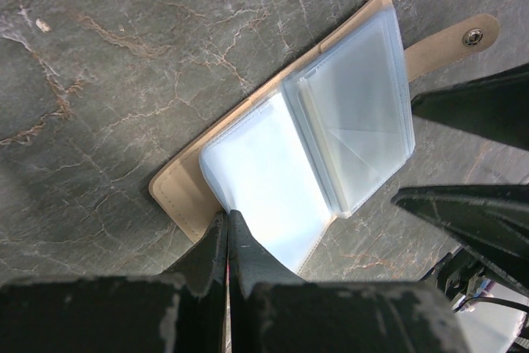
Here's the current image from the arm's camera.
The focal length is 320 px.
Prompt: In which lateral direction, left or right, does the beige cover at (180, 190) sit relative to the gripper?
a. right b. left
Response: b. left

